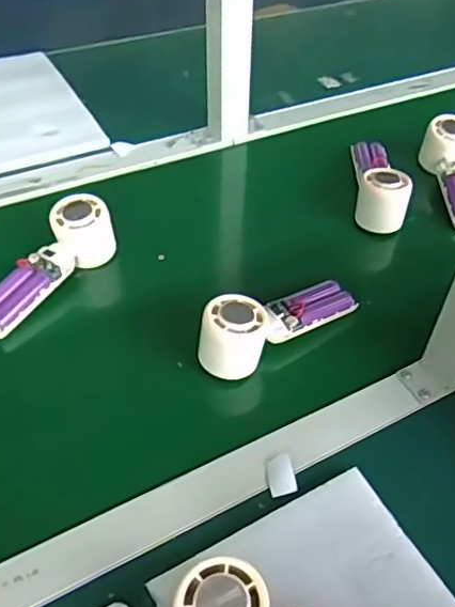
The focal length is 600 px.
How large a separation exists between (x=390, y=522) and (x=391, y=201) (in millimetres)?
355

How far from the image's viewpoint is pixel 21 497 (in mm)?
609

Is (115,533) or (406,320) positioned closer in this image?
(115,533)

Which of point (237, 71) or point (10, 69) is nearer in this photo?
point (237, 71)

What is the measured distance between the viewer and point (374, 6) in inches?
46.66

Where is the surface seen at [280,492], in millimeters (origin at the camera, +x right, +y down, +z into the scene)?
(41, 145, 454)

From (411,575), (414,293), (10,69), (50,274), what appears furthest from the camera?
(10,69)

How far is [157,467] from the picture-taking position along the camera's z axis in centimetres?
65.1

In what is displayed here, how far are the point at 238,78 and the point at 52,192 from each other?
260mm

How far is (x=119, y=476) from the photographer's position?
0.65 m

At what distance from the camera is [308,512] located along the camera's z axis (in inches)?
17.08

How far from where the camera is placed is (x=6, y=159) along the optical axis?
753mm

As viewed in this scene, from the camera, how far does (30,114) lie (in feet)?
2.64

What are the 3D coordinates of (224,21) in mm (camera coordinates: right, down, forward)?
(-2, -313, 679)

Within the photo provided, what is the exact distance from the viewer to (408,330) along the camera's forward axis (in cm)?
66.7

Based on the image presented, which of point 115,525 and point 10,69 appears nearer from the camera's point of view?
point 115,525

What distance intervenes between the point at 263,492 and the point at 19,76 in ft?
2.30

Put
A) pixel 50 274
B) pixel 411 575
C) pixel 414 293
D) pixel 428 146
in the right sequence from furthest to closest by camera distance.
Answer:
pixel 428 146, pixel 414 293, pixel 50 274, pixel 411 575

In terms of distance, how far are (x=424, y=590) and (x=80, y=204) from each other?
460 millimetres

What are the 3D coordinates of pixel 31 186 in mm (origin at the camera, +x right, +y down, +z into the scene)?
(-228, -136, 721)

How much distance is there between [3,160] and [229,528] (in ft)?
1.76

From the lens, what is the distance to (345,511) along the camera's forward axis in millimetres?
433

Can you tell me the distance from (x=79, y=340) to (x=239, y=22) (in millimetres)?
394
